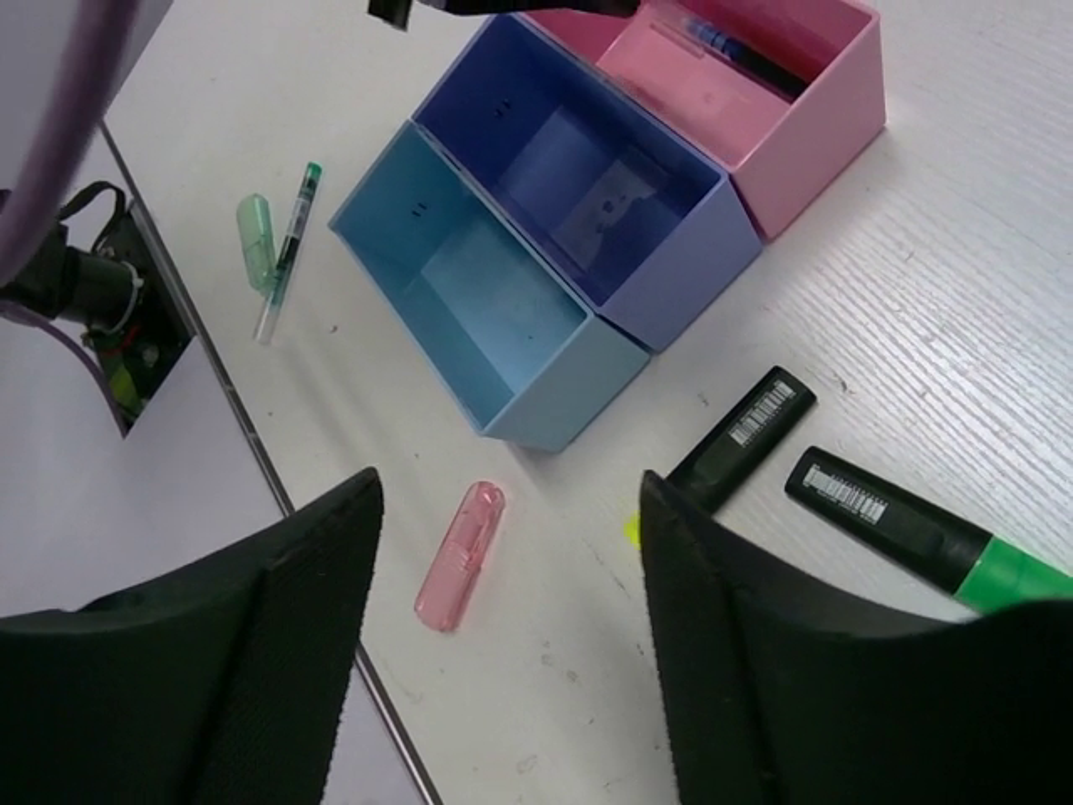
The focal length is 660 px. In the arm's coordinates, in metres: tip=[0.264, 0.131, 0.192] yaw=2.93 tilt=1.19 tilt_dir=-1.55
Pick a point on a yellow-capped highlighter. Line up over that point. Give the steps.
Yellow-capped highlighter: at (741, 440)
Spot straight below the gripper: (717, 530)
Gap right in the picture ≈ 0.017 m
Gap up in the picture ≈ 0.037 m
Picture right, in the arm's axes = (cos(yaw), sin(yaw)) = (cos(2.93), sin(2.93)) = (-0.978, 0.210)
Picture up, in the arm's axes = (-sin(yaw), cos(yaw)) = (-0.210, -0.978)
Move = gap right × picture right + gap up × picture up = 0.017 × (-0.978, 0.210) + 0.037 × (-0.210, -0.978) = (-0.024, -0.033) m
Target = tip + move = (0.264, 0.131) + (-0.024, -0.033) = (0.240, 0.098) m
Distance to move = √((-0.024)² + (-0.033)²) = 0.041 m
Lined up before the move (within 0.02 m)? 0.041 ≥ 0.02, so no
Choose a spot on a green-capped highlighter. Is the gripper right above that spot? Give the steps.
Green-capped highlighter: at (914, 520)
Spot straight below the gripper: (717, 530)
Gap right in the picture ≈ 0.080 m
Gap up in the picture ≈ 0.000 m
Picture right, in the arm's axes = (cos(yaw), sin(yaw)) = (cos(2.93), sin(2.93)) = (-0.978, 0.210)
Picture up, in the arm's axes = (-sin(yaw), cos(yaw)) = (-0.210, -0.978)
Move = gap right × picture right + gap up × picture up = 0.080 × (-0.978, 0.210) + 0.000 × (-0.210, -0.978) = (-0.078, 0.017) m
Target = tip + move = (0.264, 0.131) + (-0.078, 0.017) = (0.186, 0.148) m
Distance to move = √((-0.078)² + 0.017²) = 0.080 m
Lined up (within 0.02 m)? 0.080 ≥ 0.02, so no
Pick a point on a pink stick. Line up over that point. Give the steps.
Pink stick: at (458, 557)
Spot straight below the gripper: (717, 530)
Gap right in the picture ≈ -0.142 m
Gap up in the picture ≈ -0.012 m
Picture right, in the arm's axes = (cos(yaw), sin(yaw)) = (cos(2.93), sin(2.93)) = (-0.978, 0.210)
Picture up, in the arm's axes = (-sin(yaw), cos(yaw)) = (-0.210, -0.978)
Move = gap right × picture right + gap up × picture up = -0.142 × (-0.978, 0.210) + (-0.012) × (-0.210, -0.978) = (0.141, -0.018) m
Target = tip + move = (0.264, 0.131) + (0.141, -0.018) = (0.405, 0.113) m
Distance to move = √(0.141² + (-0.018)²) = 0.142 m
Lined up before the move (within 0.02 m)? 0.142 ≥ 0.02, so no
